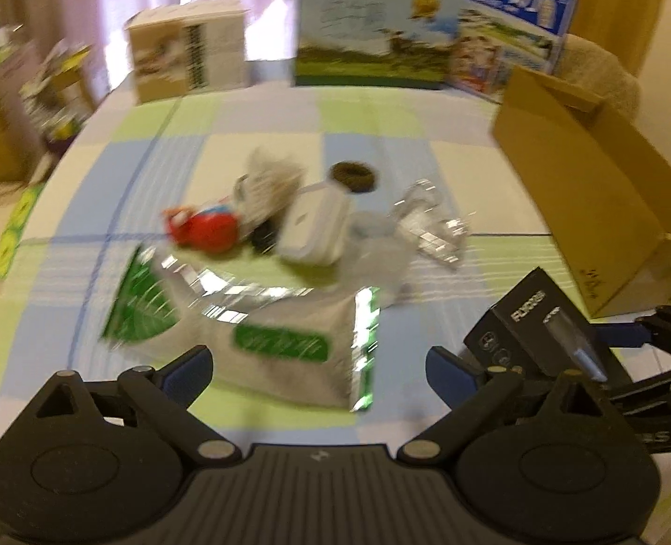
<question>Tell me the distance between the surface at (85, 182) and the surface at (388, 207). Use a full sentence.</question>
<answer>The surface at (388, 207) lies at a distance from the surface at (85, 182) of about 35.6 cm.</answer>
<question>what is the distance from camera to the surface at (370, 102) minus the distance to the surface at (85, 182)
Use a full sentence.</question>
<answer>From the camera, the surface at (370, 102) is more distant than the surface at (85, 182) by 16.5 cm.</answer>
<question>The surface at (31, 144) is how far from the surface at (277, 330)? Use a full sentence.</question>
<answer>Measured point to point, the surface at (277, 330) and the surface at (31, 144) are 117.1 cm apart.</answer>
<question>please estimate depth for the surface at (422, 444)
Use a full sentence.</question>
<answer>From the lens, the surface at (422, 444) is about 6.2 cm away.</answer>
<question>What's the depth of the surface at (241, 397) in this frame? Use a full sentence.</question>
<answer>The camera depth at the surface at (241, 397) is 22.2 cm.</answer>
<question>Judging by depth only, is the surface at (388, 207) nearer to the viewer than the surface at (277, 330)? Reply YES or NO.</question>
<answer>NO</answer>
